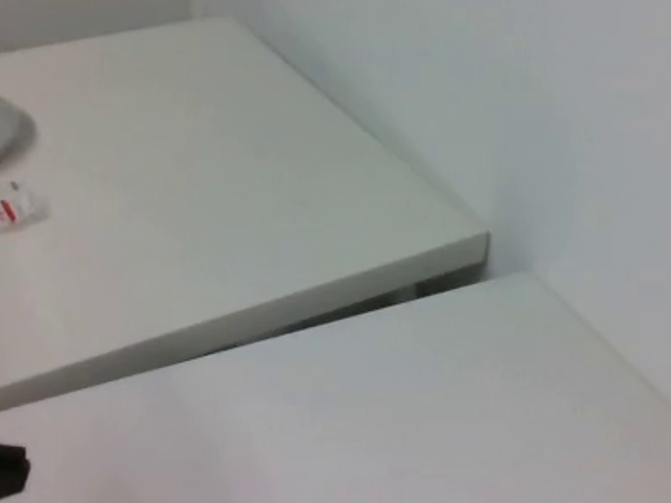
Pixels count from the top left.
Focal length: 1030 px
Query: Guess how far the spot at (199, 206) is from the lens. Round it. Use a full sentence.
Result: The spot at (199, 206) sits 36 in from the camera.
Query: I want to know how far the spot at (608, 158) is from the camera. Round it. Use a full sentence.
Result: The z-distance from the camera to the spot at (608, 158) is 29 in.
Query: camera to the spot at (195, 449) distance pls
Round it. Use a full sentence.
Result: From the look of it, the spot at (195, 449) is 28 in from the camera.
